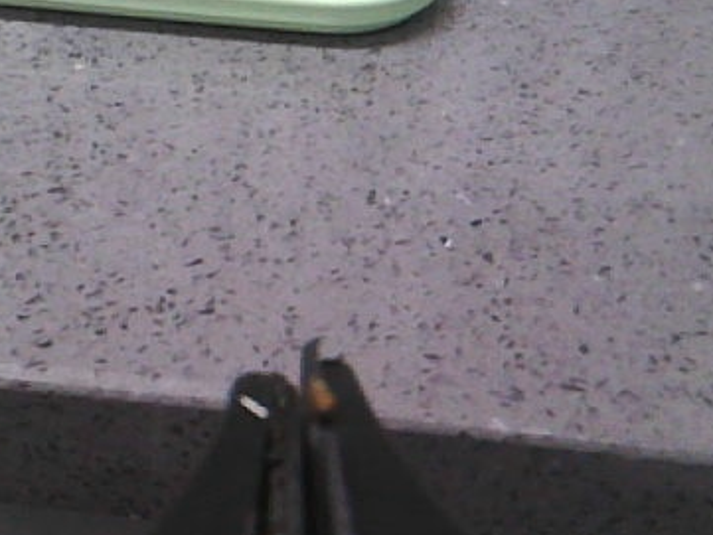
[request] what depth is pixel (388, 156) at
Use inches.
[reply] 9.1 in.
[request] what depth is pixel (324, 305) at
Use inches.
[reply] 7.5 in.
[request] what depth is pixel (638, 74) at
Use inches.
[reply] 10.5 in.
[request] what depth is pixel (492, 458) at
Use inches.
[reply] 6.9 in.
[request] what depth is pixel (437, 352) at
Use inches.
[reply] 7.3 in.
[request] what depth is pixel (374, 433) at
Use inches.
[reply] 3.8 in.
